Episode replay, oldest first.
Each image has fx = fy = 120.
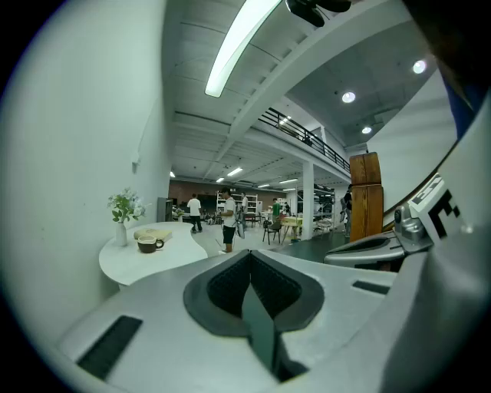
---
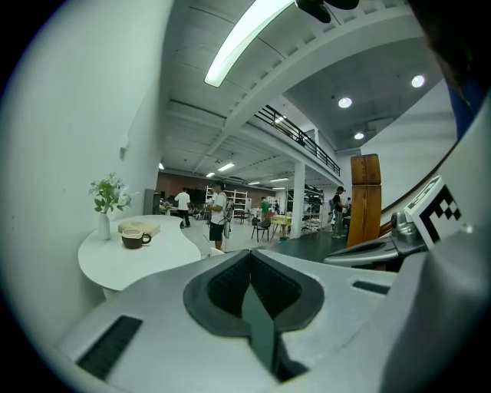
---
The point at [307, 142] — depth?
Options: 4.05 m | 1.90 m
4.05 m
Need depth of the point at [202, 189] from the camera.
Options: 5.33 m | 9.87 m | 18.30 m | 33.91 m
5.33 m
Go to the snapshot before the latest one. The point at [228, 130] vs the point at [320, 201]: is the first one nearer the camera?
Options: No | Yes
Yes
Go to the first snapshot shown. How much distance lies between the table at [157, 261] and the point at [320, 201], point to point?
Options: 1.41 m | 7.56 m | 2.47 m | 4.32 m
4.32 m
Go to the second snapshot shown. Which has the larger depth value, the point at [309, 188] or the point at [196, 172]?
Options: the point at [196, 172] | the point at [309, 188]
the point at [196, 172]
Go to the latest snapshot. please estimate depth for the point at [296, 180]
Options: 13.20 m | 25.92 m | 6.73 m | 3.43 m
3.43 m
